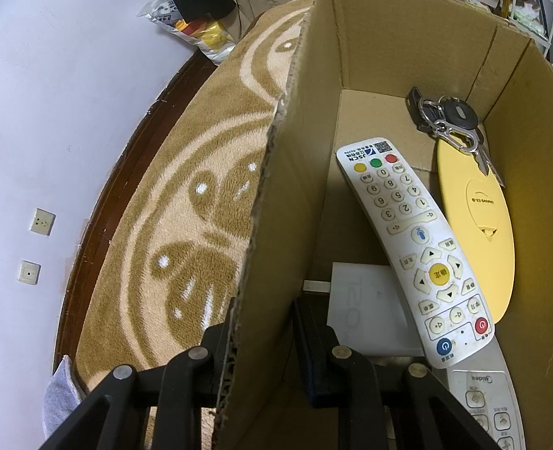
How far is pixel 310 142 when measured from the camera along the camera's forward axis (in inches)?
4.23

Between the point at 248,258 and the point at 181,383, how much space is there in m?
0.04

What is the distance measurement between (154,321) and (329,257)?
0.558ft

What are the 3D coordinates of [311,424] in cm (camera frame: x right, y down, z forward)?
(2.5, 13.0, 12.6)

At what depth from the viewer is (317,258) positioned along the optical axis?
0.513 feet

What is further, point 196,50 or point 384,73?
point 196,50

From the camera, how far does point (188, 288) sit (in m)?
0.20

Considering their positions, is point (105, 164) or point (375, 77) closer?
point (375, 77)

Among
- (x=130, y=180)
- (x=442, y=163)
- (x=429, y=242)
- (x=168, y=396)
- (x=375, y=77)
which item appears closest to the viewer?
(x=168, y=396)

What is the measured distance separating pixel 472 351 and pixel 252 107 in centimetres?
27.1

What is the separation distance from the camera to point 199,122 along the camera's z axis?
0.865 feet

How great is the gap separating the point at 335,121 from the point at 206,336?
165 millimetres

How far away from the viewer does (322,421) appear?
125 millimetres

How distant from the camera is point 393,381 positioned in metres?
0.06

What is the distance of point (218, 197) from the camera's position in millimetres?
220

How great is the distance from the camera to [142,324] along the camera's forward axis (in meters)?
0.21

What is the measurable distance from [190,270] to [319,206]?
0.413 feet

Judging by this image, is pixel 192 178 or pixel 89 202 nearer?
pixel 192 178

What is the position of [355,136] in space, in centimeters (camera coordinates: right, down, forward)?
(6.0, -6.7, 17.6)

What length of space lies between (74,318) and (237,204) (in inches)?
43.86

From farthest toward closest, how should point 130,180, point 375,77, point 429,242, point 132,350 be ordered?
point 130,180 → point 132,350 → point 375,77 → point 429,242

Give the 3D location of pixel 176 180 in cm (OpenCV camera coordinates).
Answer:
(-10.2, -4.7, 24.4)

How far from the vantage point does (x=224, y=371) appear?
0.06 m
